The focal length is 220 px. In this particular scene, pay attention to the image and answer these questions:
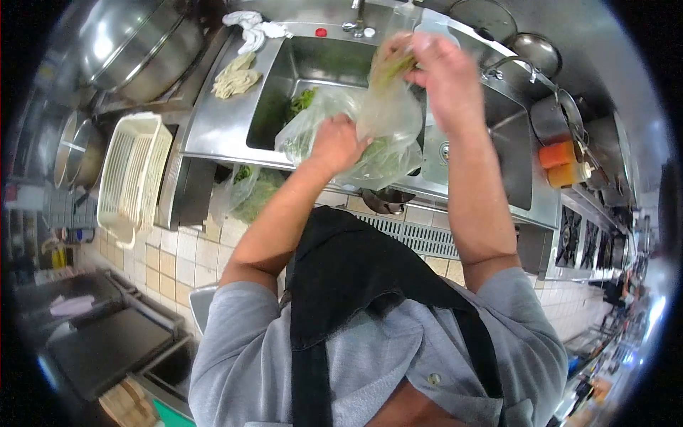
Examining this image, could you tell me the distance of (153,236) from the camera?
1283mm

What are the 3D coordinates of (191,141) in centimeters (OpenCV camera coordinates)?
(-47.9, -23.2, 55.3)

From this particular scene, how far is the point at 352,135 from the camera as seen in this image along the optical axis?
37.0 centimetres

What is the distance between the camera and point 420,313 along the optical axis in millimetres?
198

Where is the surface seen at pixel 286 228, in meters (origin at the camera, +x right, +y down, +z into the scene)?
(-0.082, 0.022, 0.322)

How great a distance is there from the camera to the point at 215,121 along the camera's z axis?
1.828 feet

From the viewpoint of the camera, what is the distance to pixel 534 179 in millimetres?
604

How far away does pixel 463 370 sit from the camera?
130 millimetres

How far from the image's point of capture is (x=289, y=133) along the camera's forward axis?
498 millimetres

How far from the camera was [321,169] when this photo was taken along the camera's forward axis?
348mm

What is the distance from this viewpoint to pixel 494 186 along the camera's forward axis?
227 mm

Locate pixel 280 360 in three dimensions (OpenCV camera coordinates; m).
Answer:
(-0.054, 0.130, 0.159)
